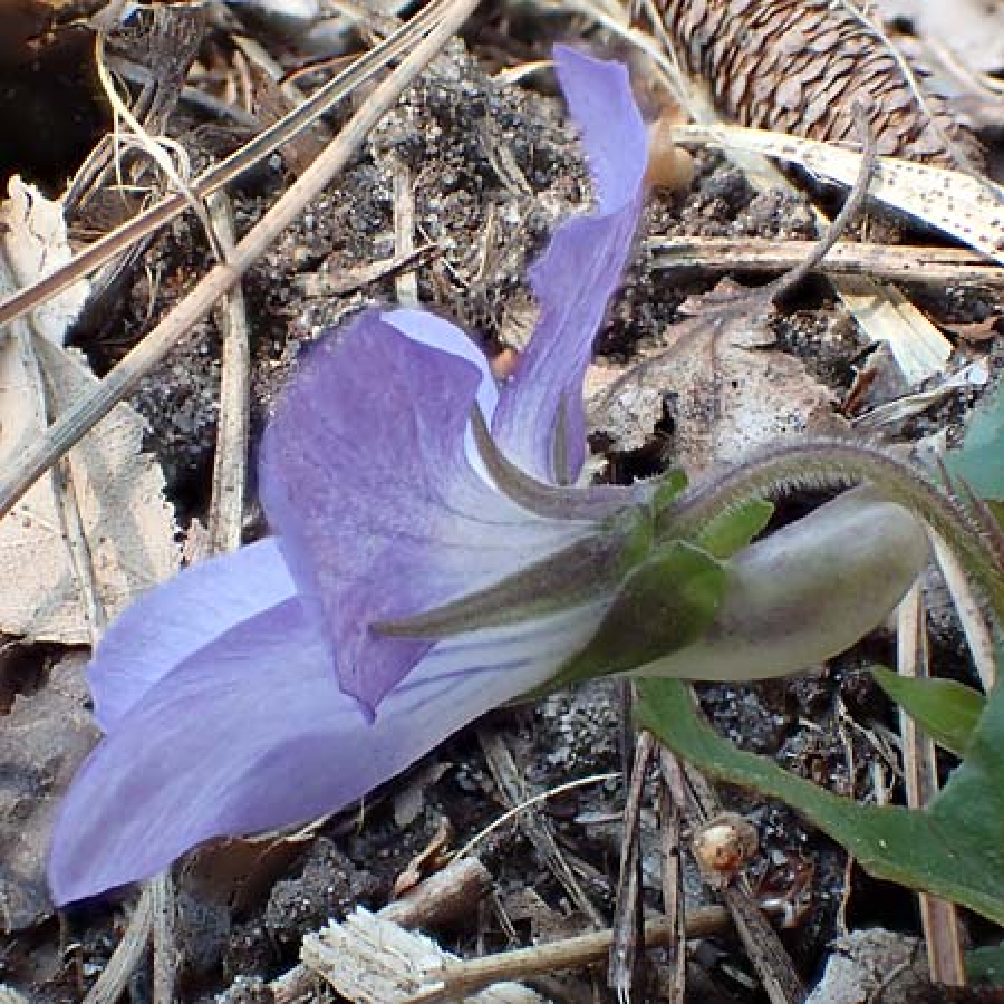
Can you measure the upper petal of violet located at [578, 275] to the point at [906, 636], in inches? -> 1.0 inches
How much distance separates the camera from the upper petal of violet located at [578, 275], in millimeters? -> 68 millimeters
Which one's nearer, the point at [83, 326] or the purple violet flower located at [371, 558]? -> the purple violet flower located at [371, 558]
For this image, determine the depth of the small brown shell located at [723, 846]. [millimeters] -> 82 millimeters
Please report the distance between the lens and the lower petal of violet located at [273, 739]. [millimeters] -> 64 millimeters
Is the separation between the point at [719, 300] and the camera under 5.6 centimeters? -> no
